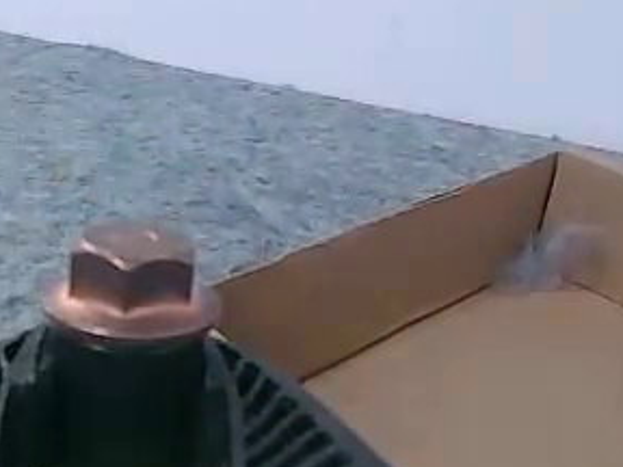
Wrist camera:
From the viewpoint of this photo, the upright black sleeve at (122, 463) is 12.0 centimetres away.
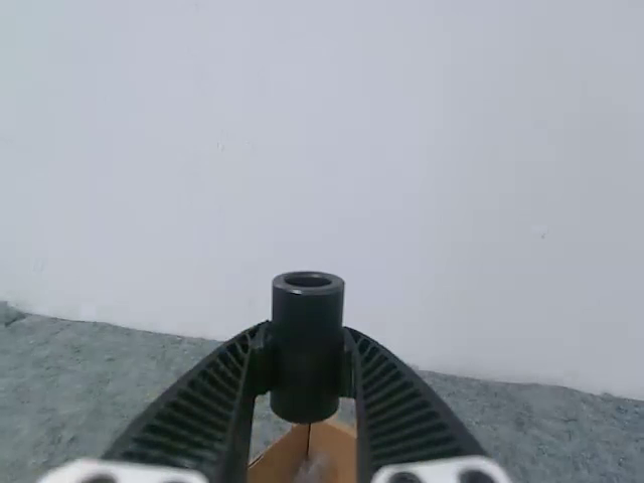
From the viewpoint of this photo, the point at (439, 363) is 43.0 centimetres away.
